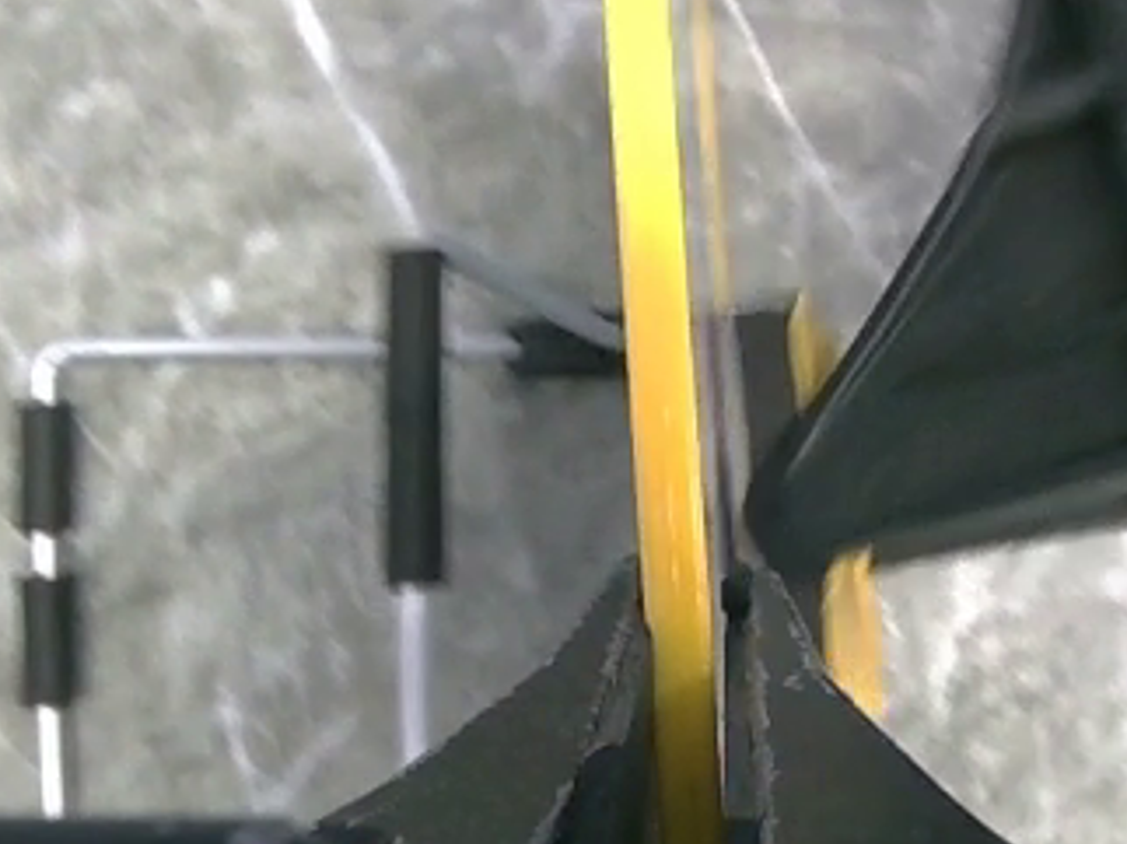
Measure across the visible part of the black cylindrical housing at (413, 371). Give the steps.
True size ≈ 7.5 cm
Endpoints: (413, 250), (413, 583)
Apparent size = 583 − 250 = 333 px
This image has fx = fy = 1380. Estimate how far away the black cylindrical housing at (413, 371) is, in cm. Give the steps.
Depth = focal length × true size / apparent size = 1380 × 7.5 / 333 = 31.1 cm
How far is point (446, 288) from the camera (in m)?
0.32
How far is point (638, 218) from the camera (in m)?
0.12
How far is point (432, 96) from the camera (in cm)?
32.2
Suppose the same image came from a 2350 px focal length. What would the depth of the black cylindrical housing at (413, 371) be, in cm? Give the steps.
Depth = focal length × true size / apparent size = 2350 × 7.5 / 333 = 52.9 cm
